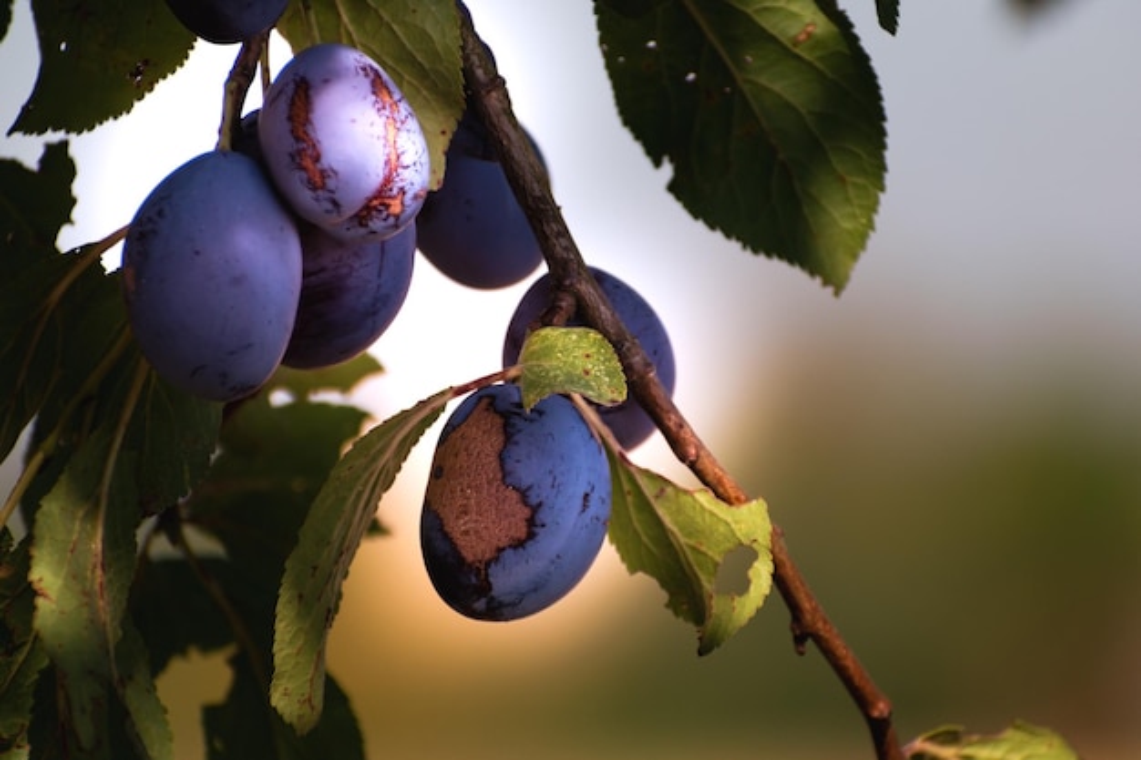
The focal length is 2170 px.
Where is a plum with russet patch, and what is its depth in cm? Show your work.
Pixel: (513, 503)
Edge pixels: (489, 618), (545, 398)
Size in the image = √((545 - 489)² + (618 - 398)²) = 227 px
Physical size ≈ 4.2 cm
Distance from the camera = focal length · physical size / size in the image = 2170 · 4.2 / 227 = 40.1 cm
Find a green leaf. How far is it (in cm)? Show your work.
Pixel: (336, 556)
Edge pixels: (274, 706), (431, 396)
Size in the image = √((431 - 274)² + (706 - 396)²) = 347 px
Physical size ≈ 6.2 cm
Distance from the camera = focal length · physical size / size in the image = 2170 · 6.2 / 347 = 38.8 cm
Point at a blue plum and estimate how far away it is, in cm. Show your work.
Pixel: (212, 276)
Edge pixels: (212, 152), (214, 400)
Size in the image = √((214 - 212)² + (400 - 152)²) = 248 px
Physical size ≈ 4.2 cm
Distance from the camera = focal length · physical size / size in the image = 2170 · 4.2 / 248 = 36.8 cm
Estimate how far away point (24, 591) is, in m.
0.419
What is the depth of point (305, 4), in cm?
39.7
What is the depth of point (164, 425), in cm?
42.3
